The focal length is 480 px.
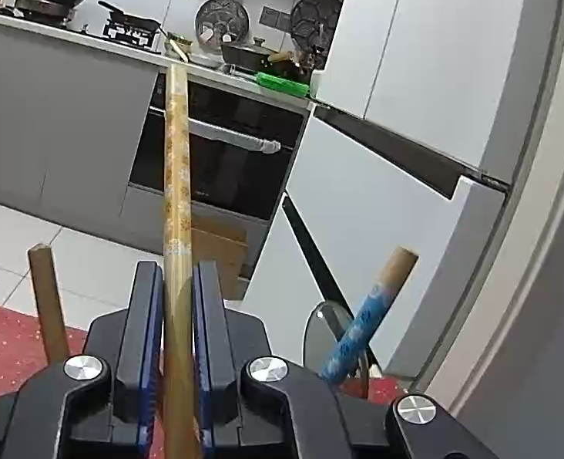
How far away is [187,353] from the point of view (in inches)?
4.17

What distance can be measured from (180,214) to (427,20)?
2.367 feet

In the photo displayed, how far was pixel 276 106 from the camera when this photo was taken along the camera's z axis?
1.753 meters

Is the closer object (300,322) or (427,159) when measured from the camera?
(427,159)

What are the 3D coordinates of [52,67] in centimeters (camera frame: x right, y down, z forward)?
(-85.7, -60.2, 156.4)

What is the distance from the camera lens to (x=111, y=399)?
0.078 metres

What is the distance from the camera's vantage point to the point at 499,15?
1.665 ft

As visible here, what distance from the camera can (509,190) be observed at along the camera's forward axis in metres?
0.530

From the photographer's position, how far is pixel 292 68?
6.047 ft

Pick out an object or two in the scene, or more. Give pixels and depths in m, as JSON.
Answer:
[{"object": "bamboo chopstick", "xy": [179, 167], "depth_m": 0.140}]

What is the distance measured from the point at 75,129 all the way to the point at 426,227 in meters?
1.487

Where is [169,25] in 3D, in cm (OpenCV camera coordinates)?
(-50.1, -94.1, 201.8)

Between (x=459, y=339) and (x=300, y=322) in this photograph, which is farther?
(x=300, y=322)

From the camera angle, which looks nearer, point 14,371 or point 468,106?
point 14,371

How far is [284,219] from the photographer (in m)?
1.303

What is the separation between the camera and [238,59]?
5.944ft

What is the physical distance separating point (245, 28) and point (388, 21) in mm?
1355

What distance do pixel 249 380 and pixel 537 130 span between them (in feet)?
1.758
